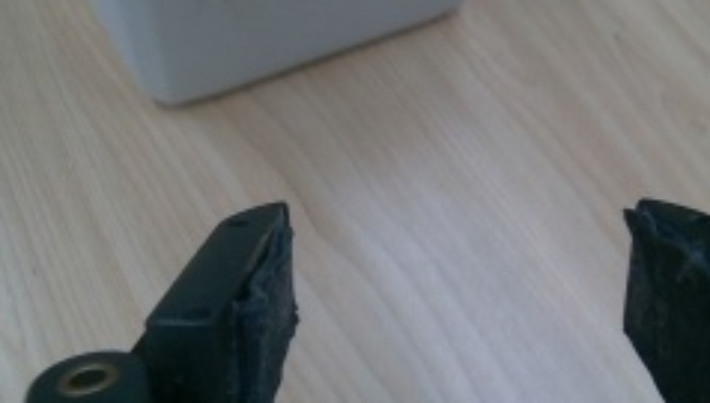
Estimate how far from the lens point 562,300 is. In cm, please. Approx. 25.1 centimetres
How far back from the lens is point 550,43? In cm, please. Approx. 31.1 centimetres
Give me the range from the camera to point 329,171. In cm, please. Approx. 26.4 centimetres
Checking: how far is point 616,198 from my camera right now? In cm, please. Approx. 27.5 centimetres
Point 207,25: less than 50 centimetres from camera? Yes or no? Yes
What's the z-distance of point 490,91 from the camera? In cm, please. Approx. 29.2 centimetres
